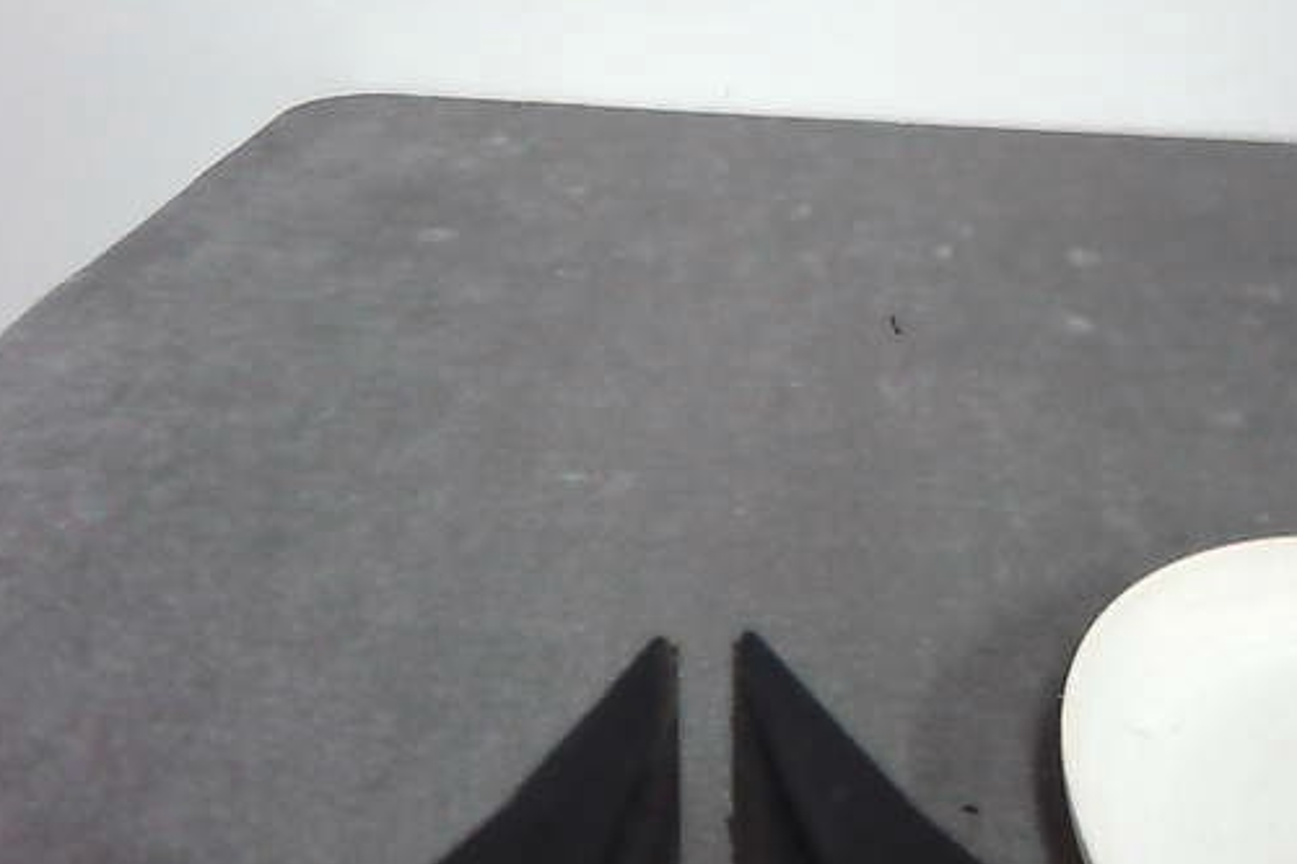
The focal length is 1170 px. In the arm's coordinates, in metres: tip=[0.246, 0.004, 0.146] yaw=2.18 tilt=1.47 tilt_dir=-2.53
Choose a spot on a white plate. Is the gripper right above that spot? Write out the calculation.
White plate: pixel (1290, 709)
Spot straight below the gripper: below the picture
Error right in the picture ≈ 0.154 m
Error up in the picture ≈ 0.142 m
Picture right, in the arm's axes = (cos(yaw), sin(yaw)) = (cos(2.18), sin(2.18)) = (-0.572, 0.820)
Picture up, in the arm's axes = (-sin(yaw), cos(yaw)) = (-0.820, -0.572)
Move = error right × picture right + error up × picture up = 0.154 × (-0.572, 0.820) + 0.142 × (-0.820, -0.572) = (-0.205, 0.045) m
Target = tip + move = (0.246, 0.004) + (-0.205, 0.045) = (0.041, 0.049) m
Distance to move = √((-0.205)² + 0.045²) = 0.210 m
Lined up (within 0.02 m)? 0.210 ≥ 0.02, so no
